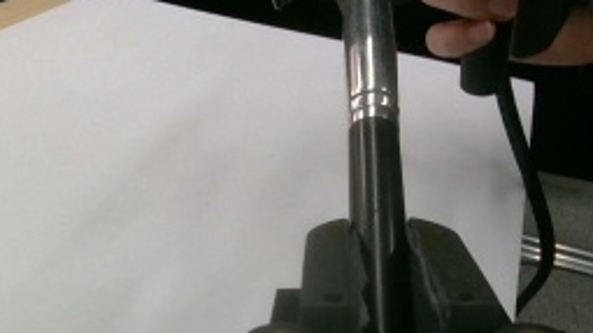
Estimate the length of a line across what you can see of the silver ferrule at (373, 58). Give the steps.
True span ≈ 1.1 cm
Opposite edges: (347, 61), (396, 56)
Span in the image = √((396 - 347)² + (61 - 56)²) = 49 px
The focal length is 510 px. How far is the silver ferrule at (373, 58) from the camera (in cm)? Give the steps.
Depth = focal length × true span / span in the image = 510 × 1.1 / 49 = 11.4 cm
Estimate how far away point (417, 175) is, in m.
0.362
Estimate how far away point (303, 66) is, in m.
0.477
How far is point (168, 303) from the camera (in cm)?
25.6
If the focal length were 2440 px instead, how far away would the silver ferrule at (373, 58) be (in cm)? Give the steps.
Depth = focal length × true span / span in the image = 2440 × 1.1 / 49 = 54.8 cm
